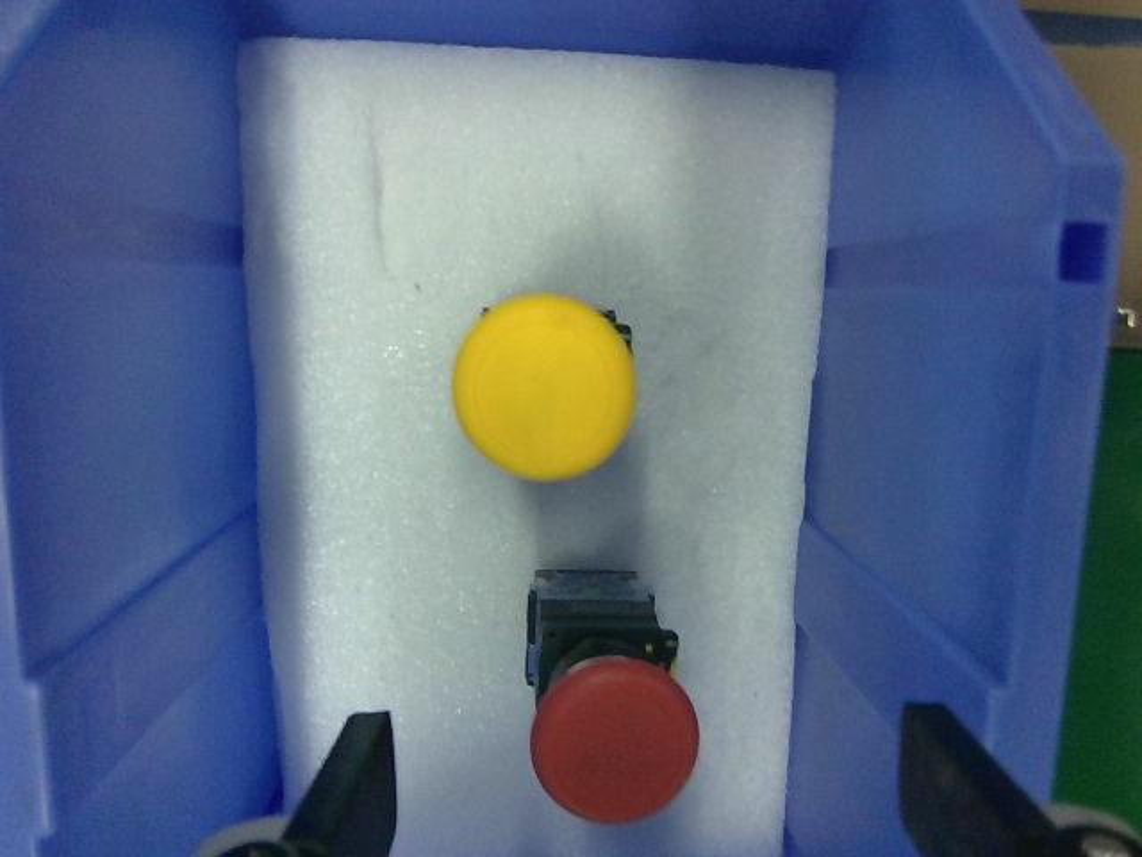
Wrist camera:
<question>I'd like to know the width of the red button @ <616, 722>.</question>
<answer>1.7 in</answer>
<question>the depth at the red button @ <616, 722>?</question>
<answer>8.3 in</answer>
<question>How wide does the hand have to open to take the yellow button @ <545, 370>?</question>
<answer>1.5 in</answer>
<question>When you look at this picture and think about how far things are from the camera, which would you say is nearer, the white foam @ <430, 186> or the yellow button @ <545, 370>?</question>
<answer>The yellow button</answer>
